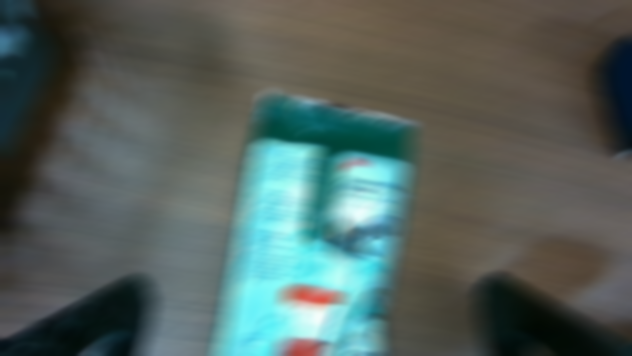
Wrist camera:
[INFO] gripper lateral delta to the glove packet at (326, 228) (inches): right 0.2
